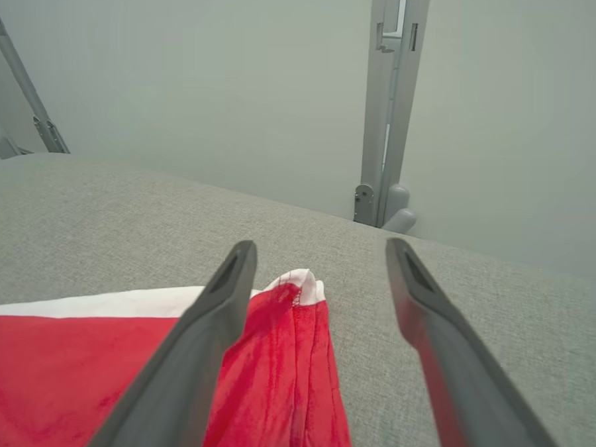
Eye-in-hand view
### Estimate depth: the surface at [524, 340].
~22.7 cm

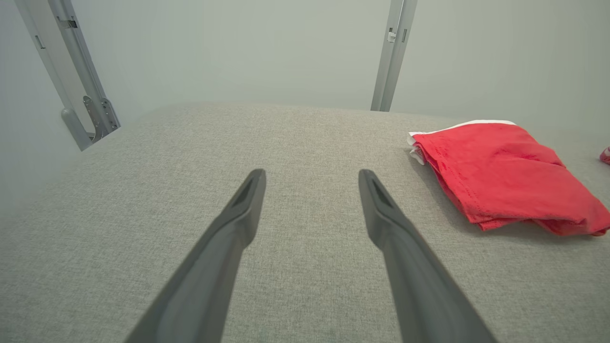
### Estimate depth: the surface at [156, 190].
~25.8 cm

